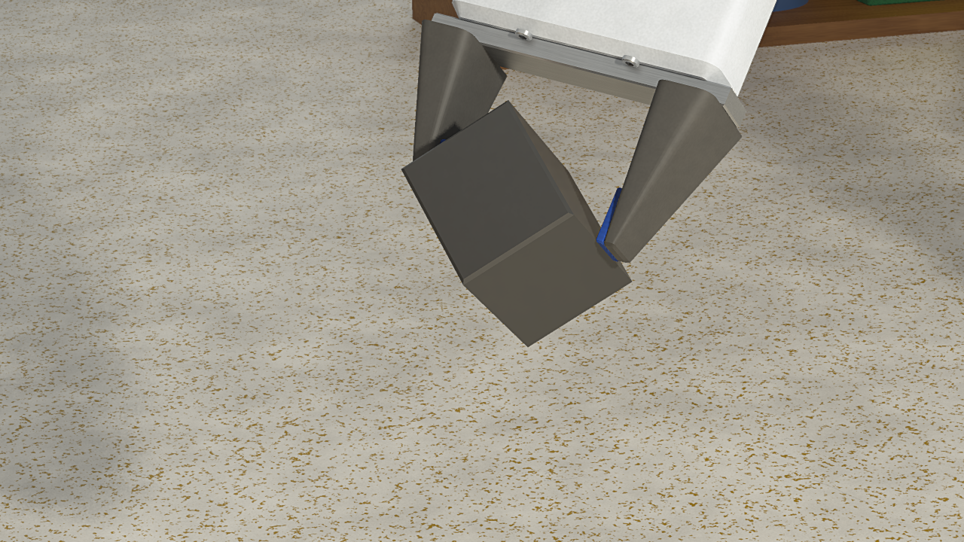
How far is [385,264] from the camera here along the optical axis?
1.449 meters

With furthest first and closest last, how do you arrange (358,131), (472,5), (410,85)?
(410,85), (358,131), (472,5)

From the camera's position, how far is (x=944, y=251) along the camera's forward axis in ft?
4.770

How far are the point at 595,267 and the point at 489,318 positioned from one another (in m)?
0.635

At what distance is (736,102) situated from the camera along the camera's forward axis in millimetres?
715

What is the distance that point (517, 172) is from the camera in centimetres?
70.2

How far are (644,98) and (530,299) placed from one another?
6.5 cm

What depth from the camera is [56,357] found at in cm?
130.6

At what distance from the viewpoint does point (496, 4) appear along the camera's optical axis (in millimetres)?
740

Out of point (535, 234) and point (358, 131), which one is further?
point (358, 131)

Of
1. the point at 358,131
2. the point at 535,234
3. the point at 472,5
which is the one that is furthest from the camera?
the point at 358,131

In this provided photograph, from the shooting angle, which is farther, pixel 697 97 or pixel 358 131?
pixel 358 131

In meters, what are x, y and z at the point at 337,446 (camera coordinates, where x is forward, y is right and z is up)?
(1.179, -0.065, -0.079)

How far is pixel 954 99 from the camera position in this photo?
5.911ft

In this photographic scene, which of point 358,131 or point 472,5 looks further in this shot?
point 358,131

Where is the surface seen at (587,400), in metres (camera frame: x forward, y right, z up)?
(1.231, 0.049, -0.061)

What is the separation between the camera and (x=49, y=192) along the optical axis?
1610 millimetres

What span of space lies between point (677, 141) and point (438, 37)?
80mm

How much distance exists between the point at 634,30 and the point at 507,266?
77 mm

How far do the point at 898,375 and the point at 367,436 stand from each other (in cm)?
26.1

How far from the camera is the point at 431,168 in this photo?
712 millimetres

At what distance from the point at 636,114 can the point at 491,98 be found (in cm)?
102.7

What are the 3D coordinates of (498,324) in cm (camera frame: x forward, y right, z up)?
(134.3, 0.8, -2.8)
